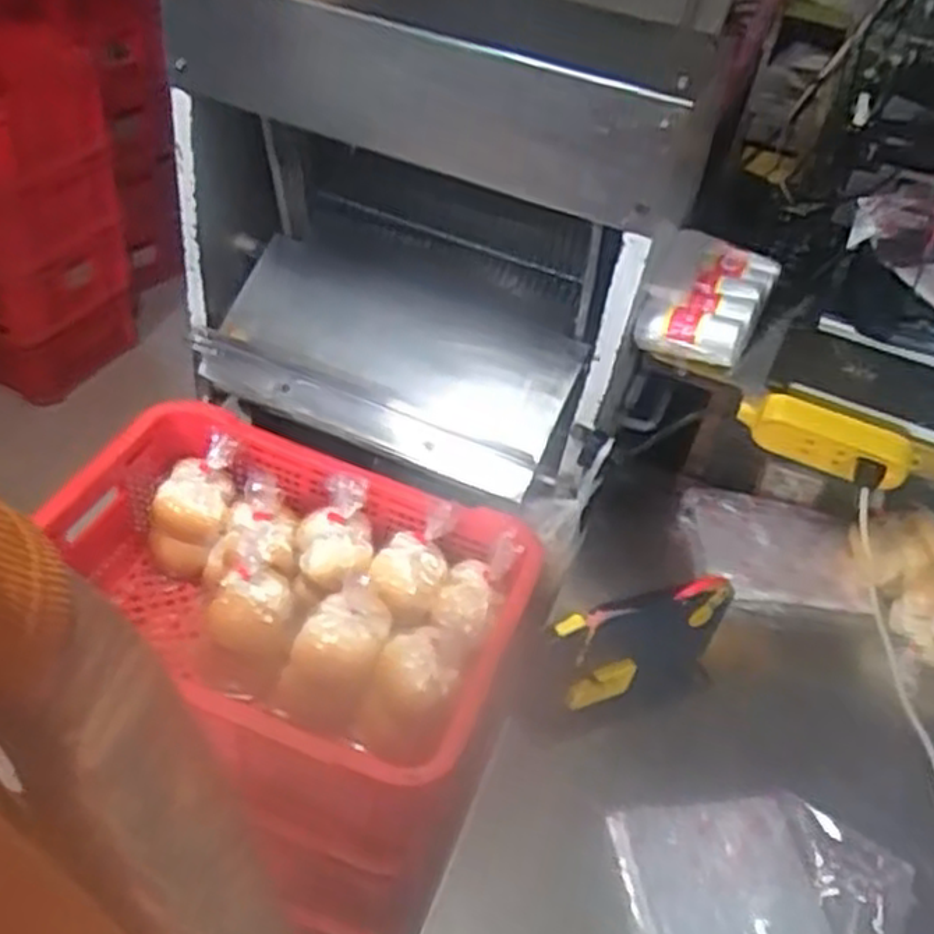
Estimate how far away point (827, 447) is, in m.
0.949
